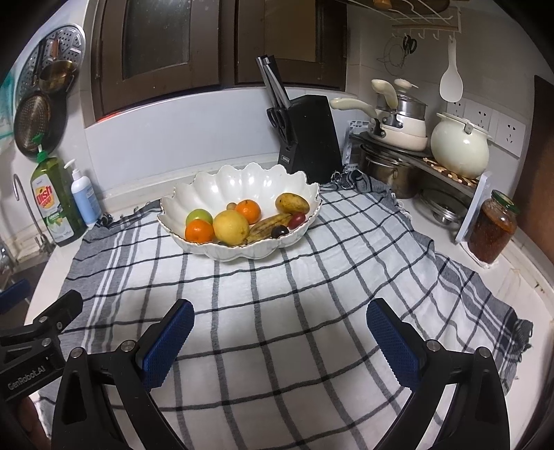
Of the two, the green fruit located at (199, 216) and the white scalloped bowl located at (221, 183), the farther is the white scalloped bowl.
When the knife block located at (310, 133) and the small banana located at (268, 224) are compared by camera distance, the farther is the knife block.
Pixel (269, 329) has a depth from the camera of 0.237m.
